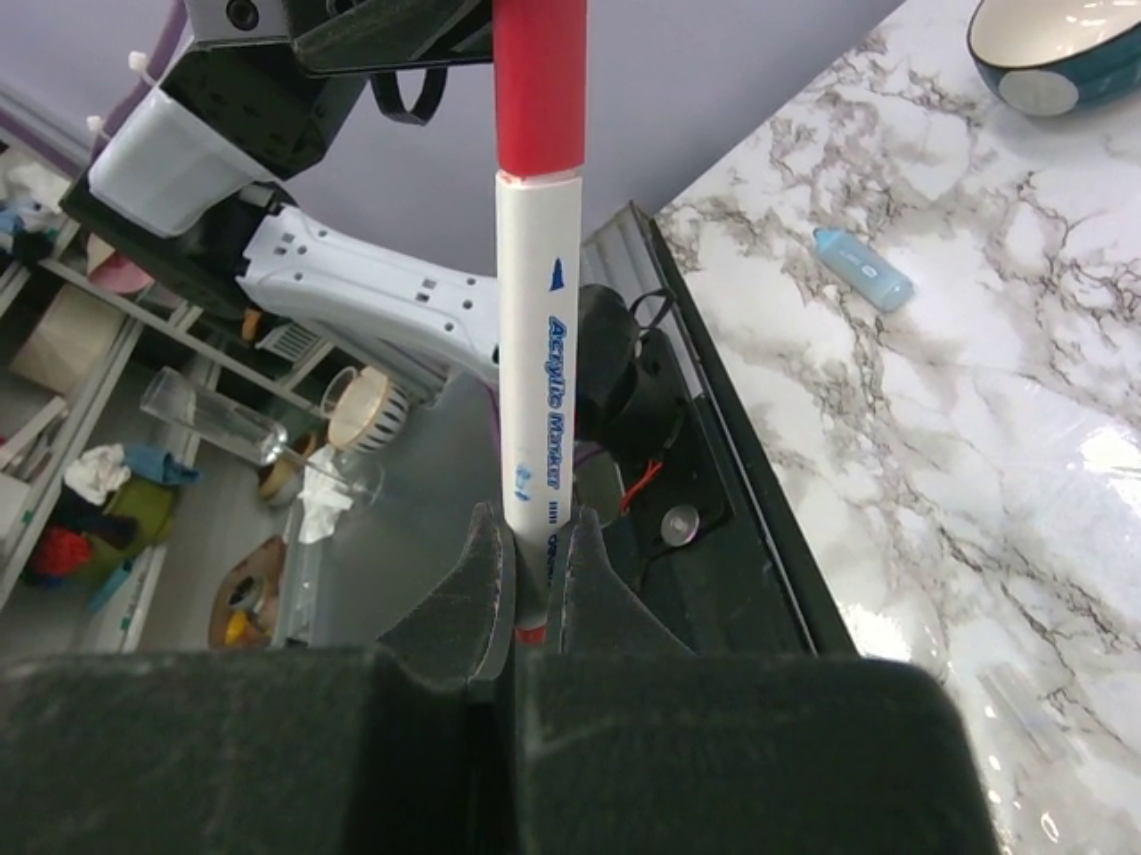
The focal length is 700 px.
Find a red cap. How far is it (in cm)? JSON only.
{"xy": [537, 34], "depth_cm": 8.6}
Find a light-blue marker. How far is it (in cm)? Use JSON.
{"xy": [845, 253], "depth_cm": 46.9}
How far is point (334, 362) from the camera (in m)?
2.496
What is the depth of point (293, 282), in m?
0.434
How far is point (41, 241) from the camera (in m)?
2.003
